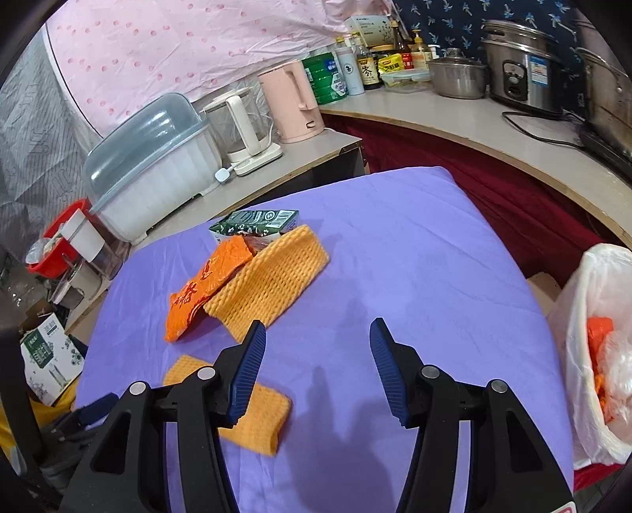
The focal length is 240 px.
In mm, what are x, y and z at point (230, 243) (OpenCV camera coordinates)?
(-88, -22, 238)

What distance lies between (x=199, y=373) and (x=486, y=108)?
70.3 cm

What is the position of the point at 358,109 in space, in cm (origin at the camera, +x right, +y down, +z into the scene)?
(10.9, -42.1, 56.0)

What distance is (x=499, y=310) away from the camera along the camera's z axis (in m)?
0.175

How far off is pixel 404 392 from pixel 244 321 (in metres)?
0.194

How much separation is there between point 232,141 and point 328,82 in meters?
0.371

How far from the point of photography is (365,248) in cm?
26.8

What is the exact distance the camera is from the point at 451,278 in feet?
0.699

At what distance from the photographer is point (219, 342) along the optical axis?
0.237 metres

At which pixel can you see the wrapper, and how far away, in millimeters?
(205, 284), 230 millimeters

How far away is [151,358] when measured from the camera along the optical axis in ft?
0.795

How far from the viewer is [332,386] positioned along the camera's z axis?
0.181m

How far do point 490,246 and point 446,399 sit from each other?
0.228 meters

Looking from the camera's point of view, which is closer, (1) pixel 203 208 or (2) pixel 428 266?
(2) pixel 428 266

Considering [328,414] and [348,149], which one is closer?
[328,414]

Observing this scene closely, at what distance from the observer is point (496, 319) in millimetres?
171

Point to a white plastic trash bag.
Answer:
(593, 355)

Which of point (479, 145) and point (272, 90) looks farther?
point (272, 90)

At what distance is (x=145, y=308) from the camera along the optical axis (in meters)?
0.305
